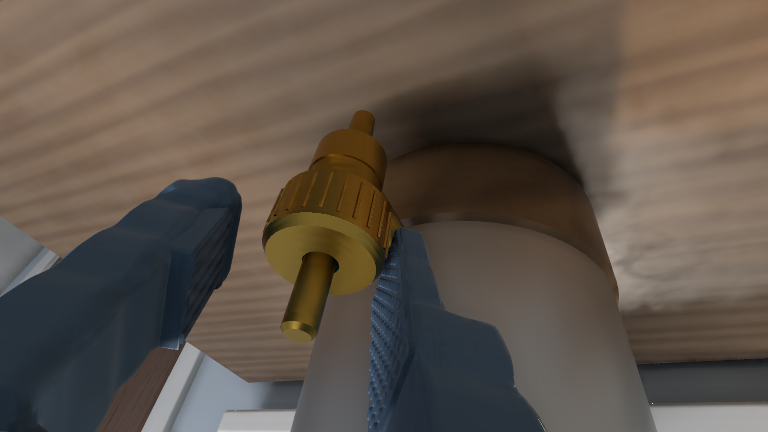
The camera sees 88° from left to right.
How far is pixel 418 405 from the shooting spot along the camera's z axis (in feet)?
0.214

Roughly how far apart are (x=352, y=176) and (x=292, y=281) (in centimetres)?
4.0

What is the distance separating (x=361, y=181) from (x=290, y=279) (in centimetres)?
4.0

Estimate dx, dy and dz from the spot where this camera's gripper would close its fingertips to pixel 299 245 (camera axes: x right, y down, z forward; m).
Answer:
(-0.024, -0.009, -0.028)

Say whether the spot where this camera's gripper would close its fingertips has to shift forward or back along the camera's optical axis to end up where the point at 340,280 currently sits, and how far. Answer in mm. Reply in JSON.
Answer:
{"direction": "back", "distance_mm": 18}

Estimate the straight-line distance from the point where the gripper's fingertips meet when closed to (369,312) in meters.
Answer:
0.039

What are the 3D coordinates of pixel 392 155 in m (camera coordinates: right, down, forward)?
(0.005, -0.037, 0.243)

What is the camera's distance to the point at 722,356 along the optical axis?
356 mm

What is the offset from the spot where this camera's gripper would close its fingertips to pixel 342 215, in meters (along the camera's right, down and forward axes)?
(-0.011, -0.018, -0.033)

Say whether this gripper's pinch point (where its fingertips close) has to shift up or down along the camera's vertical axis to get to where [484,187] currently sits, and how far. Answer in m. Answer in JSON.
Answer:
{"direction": "up", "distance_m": 0.032}

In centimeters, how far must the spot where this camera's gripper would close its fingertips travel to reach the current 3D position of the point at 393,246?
1.9

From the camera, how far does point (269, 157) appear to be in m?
0.257

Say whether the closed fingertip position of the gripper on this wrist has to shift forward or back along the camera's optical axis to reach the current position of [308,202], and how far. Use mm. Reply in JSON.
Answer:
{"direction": "back", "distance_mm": 31}

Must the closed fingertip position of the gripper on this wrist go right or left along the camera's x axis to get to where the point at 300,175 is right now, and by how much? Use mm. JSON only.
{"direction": "left", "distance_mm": 25}

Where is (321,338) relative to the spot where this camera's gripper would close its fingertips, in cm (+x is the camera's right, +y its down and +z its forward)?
(-3.0, 4.2, 5.1)

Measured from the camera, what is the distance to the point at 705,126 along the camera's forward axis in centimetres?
20.4

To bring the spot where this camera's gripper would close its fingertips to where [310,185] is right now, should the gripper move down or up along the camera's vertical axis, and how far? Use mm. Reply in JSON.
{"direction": "up", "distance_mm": 27}

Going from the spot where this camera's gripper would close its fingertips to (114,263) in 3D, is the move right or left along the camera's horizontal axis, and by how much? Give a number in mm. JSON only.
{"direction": "left", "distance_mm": 50}

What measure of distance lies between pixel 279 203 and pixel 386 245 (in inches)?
1.38

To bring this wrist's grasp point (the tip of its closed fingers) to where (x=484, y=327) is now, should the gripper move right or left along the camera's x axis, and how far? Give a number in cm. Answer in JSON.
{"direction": "right", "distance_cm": 2.3}
